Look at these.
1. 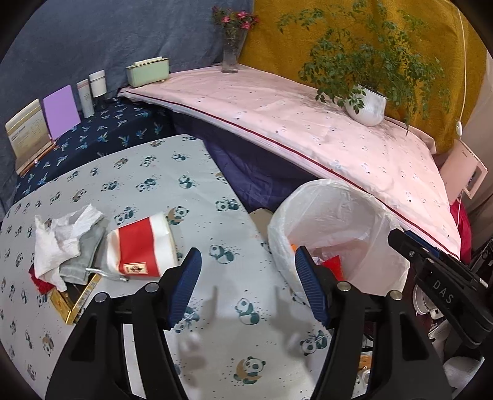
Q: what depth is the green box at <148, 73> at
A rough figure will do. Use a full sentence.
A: The camera's distance to the green box at <148, 73> comes out to 0.61 m.
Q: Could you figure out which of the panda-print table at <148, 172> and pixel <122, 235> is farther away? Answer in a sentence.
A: In this photo, of the panda-print table at <148, 172> and pixel <122, 235>, the more distant one is the panda-print table at <148, 172>.
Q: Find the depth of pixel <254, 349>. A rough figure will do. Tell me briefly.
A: In camera coordinates, pixel <254, 349> has a depth of 0.16 m.
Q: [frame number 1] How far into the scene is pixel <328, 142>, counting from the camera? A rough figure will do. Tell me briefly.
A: The depth of pixel <328, 142> is 0.40 m.
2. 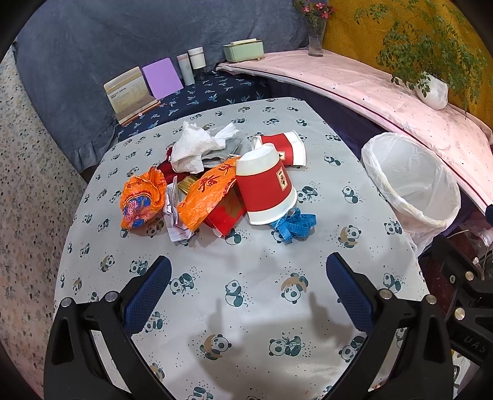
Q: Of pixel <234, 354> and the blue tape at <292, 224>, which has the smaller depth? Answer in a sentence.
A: In the comparison between pixel <234, 354> and the blue tape at <292, 224>, the closer to the camera is pixel <234, 354>.
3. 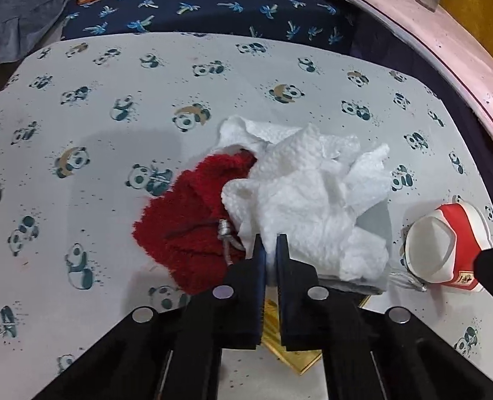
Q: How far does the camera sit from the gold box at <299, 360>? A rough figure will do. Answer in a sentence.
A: From the viewpoint of this photo, the gold box at <299, 360> is 0.13 m away.
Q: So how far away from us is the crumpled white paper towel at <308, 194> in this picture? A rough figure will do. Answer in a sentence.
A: The z-distance from the camera to the crumpled white paper towel at <308, 194> is 0.13 m.
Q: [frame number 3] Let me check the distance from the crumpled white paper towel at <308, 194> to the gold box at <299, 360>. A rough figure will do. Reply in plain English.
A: Straight-line distance, the crumpled white paper towel at <308, 194> to the gold box at <299, 360>: 0.10 m.
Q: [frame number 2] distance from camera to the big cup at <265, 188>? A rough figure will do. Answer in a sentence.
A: Seen from the camera, the big cup at <265, 188> lies at a depth of 0.22 m.
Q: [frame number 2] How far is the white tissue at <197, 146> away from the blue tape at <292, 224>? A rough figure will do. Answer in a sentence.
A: The vector from the white tissue at <197, 146> to the blue tape at <292, 224> has a length of 0.20 m.
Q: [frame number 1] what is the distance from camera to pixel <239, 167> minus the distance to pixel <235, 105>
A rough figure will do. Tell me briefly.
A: Relative to pixel <235, 105>, pixel <239, 167> is further back by 0.25 m.
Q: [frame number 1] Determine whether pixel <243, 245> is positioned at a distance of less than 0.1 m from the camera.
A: no
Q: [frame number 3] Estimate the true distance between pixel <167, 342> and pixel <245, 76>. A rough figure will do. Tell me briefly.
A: The distance of pixel <167, 342> from pixel <245, 76> is about 0.26 m.
